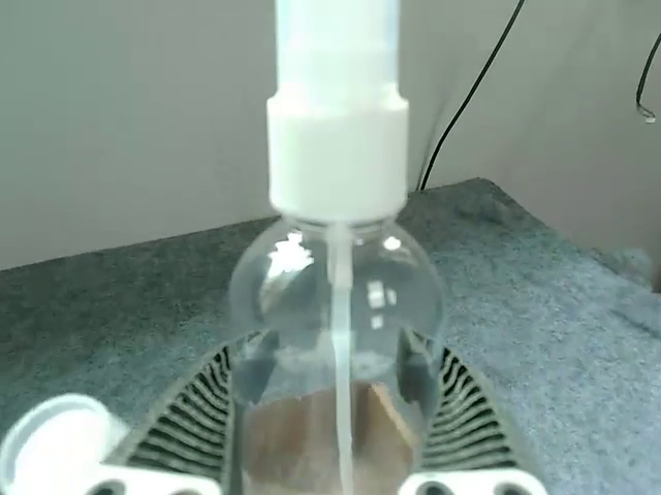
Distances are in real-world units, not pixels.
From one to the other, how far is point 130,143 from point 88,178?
38 millimetres

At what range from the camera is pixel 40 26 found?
0.265m

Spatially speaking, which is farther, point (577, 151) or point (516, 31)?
point (577, 151)

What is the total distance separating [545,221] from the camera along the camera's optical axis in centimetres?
59.5

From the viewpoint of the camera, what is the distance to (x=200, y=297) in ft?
1.053

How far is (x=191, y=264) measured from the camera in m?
0.349

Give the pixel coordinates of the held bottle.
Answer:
(336, 300)

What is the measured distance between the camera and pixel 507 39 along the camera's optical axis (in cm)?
41.1

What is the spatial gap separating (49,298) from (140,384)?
0.105m

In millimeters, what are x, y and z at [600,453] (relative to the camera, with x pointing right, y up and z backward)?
(137, -109, -247)

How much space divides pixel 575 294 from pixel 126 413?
313 millimetres

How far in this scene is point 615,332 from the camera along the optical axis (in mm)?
322

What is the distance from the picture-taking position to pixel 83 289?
1.051 feet

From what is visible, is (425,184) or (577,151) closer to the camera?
(425,184)

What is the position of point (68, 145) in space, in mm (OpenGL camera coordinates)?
(-180, 67, -308)

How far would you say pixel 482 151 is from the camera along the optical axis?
1.565ft

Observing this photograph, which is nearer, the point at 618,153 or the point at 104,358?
the point at 104,358

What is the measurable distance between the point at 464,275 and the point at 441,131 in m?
0.153
